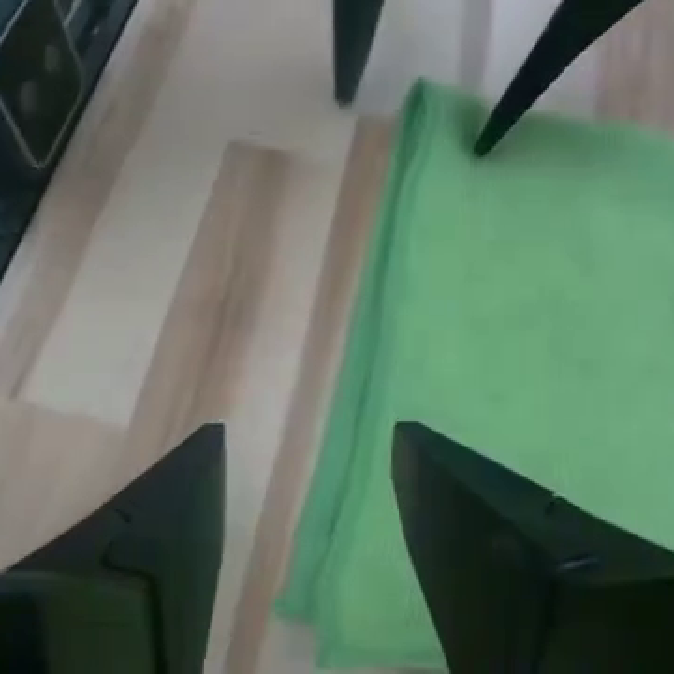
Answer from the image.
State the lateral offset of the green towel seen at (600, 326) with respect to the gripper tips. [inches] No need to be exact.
4 in right.
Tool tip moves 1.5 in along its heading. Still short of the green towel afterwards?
Yes.
